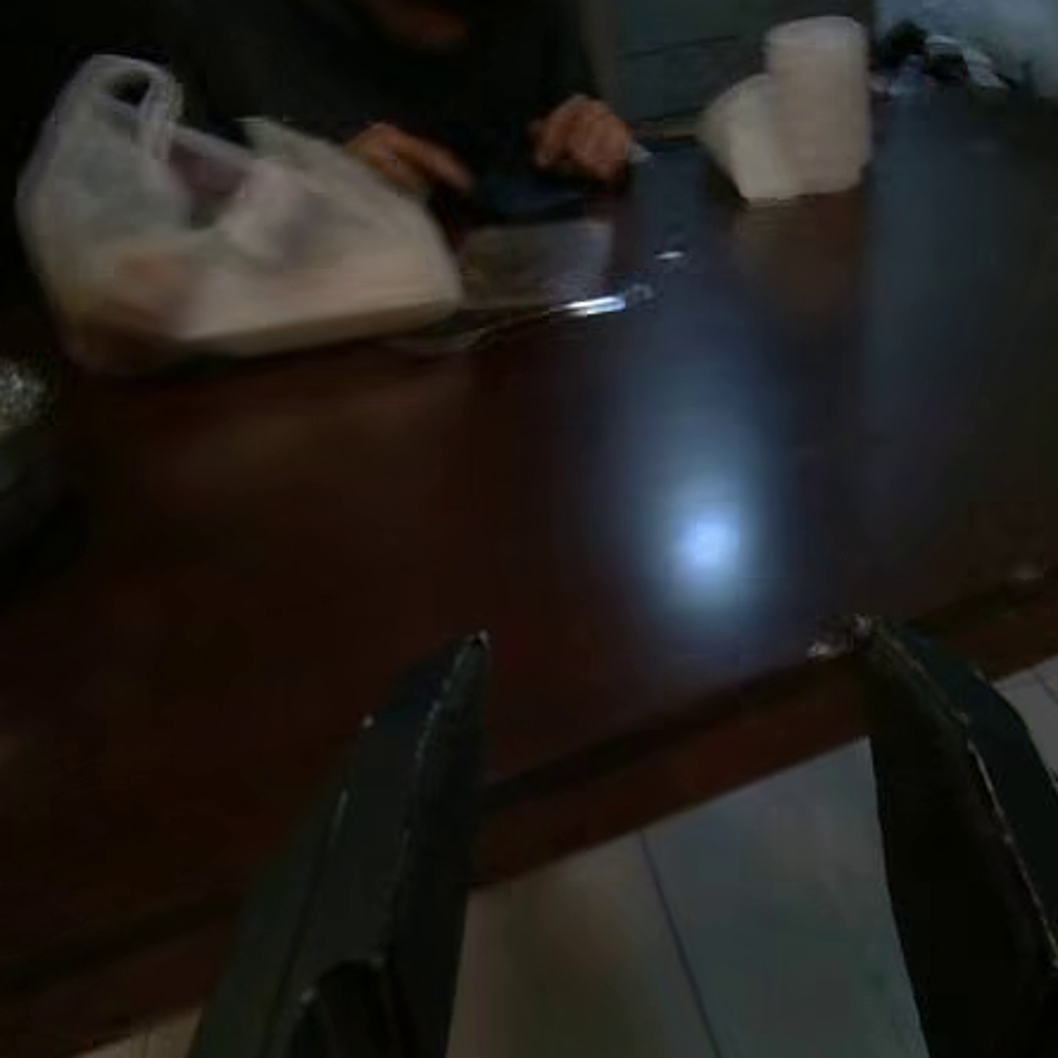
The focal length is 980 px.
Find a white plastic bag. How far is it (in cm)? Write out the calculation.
Position in the image: (177, 241)
Edge pixels: (26, 171), (379, 331)
Size in the image = sqrt((379 - 26)^2 + (331 - 171)^2) = 388 px
Physical size: about 24.6 cm
Depth = focal length * physical size / size in the image = 980 * 24.6 / 388 = 62.1 cm
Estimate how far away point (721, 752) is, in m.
0.318
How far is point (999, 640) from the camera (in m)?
0.346
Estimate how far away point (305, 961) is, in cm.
6.7
